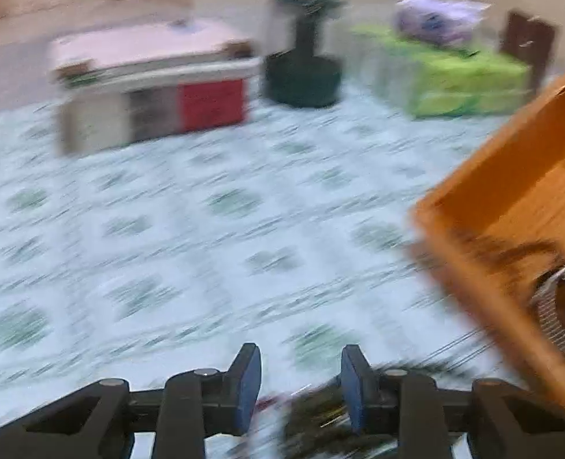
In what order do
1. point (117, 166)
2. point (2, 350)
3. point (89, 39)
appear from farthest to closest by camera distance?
point (89, 39), point (117, 166), point (2, 350)

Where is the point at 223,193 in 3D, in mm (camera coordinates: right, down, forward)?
(-54, -33, 391)

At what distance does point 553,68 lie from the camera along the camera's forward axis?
1.165 m

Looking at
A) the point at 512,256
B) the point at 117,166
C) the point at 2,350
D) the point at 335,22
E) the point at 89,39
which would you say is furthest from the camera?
the point at 335,22

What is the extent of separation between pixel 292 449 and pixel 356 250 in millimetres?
184

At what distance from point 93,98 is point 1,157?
0.145 m

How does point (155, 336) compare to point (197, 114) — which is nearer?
point (155, 336)

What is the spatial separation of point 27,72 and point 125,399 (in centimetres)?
84.4

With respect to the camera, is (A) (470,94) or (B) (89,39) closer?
(B) (89,39)

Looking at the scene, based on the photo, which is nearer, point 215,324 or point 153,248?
point 215,324

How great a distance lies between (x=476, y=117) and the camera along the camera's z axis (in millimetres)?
606

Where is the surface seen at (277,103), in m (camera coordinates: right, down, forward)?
(-0.009, -0.174, 0.576)

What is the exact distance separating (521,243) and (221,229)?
250mm

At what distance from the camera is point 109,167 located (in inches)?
16.63

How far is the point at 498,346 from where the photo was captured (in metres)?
0.265

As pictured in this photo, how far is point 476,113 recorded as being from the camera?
610mm

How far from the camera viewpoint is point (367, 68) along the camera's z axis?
2.103ft

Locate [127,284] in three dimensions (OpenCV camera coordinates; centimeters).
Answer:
(-11.1, 3.9, 29.3)

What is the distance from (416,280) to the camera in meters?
0.316

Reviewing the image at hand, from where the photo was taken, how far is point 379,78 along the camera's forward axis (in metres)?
0.615

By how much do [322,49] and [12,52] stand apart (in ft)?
2.581

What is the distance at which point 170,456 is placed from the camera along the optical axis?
0.064m

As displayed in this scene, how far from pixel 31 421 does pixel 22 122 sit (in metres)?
0.570
